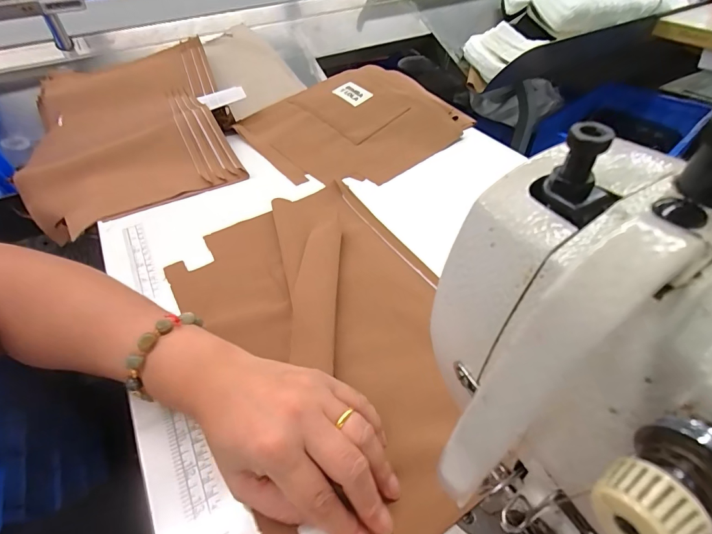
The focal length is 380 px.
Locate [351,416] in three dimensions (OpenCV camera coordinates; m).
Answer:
(-0.003, 0.095, 0.240)

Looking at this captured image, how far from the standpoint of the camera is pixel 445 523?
0.24 m

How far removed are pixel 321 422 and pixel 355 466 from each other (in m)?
0.03

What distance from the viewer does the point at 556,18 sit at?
92.7 cm

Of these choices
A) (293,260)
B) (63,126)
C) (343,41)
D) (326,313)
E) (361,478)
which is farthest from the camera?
(343,41)

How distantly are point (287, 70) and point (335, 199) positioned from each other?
500 millimetres

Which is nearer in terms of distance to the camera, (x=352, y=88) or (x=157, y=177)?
(x=157, y=177)

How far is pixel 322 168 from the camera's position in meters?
0.52

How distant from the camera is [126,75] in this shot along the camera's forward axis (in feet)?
2.35

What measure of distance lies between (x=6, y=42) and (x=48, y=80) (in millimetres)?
113

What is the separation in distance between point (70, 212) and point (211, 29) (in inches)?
23.27

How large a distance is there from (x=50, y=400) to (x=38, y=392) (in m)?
0.03

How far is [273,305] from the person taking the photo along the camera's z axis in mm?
355

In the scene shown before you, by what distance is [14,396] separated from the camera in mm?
710

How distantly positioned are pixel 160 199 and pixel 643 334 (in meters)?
0.52

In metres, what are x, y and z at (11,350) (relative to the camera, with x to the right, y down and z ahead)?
(-0.252, 0.061, 0.278)

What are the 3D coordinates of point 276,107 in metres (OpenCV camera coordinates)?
(-0.132, -0.265, 0.627)

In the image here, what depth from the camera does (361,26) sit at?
91.9cm

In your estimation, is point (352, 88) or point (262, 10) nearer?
point (352, 88)

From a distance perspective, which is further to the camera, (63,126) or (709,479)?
(63,126)

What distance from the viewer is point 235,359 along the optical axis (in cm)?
27.2

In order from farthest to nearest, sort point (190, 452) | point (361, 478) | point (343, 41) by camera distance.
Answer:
1. point (343, 41)
2. point (190, 452)
3. point (361, 478)

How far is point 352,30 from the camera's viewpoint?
91.5 cm
